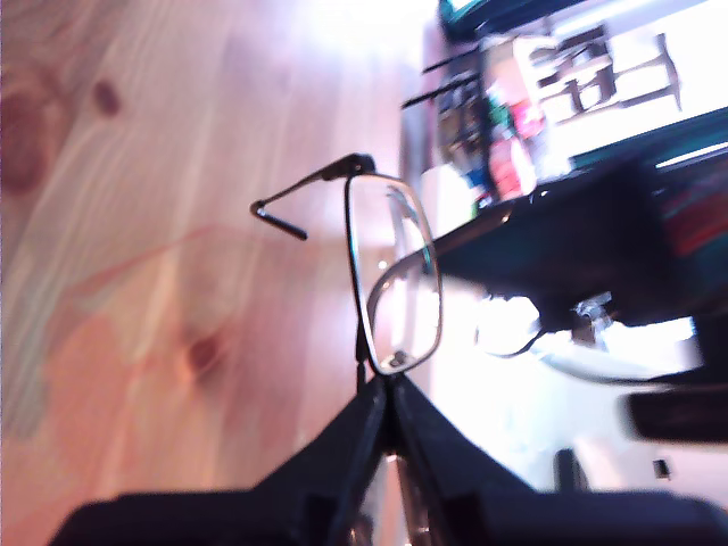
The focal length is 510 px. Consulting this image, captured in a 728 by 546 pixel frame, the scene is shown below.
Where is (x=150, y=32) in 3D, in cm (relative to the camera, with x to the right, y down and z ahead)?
(-9.2, -10.3, 21.5)

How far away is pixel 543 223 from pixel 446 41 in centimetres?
377.3

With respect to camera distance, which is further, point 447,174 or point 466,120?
point 466,120

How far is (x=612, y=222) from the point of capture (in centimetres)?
18.2

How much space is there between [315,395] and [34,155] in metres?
0.161

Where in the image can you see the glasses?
(395, 279)

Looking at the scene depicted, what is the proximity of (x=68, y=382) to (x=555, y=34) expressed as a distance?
3.910 meters

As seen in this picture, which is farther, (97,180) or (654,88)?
(654,88)

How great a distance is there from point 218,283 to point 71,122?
80mm

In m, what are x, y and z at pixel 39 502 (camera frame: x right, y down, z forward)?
(-0.093, 0.063, 0.144)

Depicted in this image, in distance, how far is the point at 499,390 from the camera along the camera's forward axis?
0.492 m

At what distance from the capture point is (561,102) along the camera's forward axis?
11.593 feet

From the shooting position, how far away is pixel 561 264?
0.608 feet

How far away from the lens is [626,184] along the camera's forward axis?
0.594ft

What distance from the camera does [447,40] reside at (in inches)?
140.25

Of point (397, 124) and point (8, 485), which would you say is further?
point (397, 124)

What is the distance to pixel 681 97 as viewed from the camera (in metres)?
3.318

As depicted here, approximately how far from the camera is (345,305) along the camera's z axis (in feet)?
1.002
